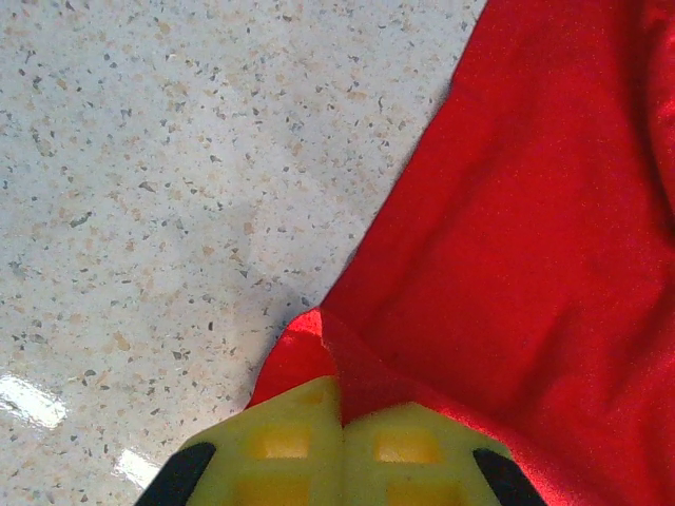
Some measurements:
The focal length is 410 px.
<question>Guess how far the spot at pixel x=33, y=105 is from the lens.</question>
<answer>13 centimeters</answer>
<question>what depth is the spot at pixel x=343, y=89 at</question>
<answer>16 centimeters</answer>
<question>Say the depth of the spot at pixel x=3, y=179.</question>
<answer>13 centimeters</answer>
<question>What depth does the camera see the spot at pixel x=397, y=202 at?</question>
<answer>17 centimeters</answer>
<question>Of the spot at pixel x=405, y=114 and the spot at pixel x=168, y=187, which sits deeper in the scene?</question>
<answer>The spot at pixel x=405, y=114</answer>
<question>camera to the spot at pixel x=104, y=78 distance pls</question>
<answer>14 centimeters</answer>
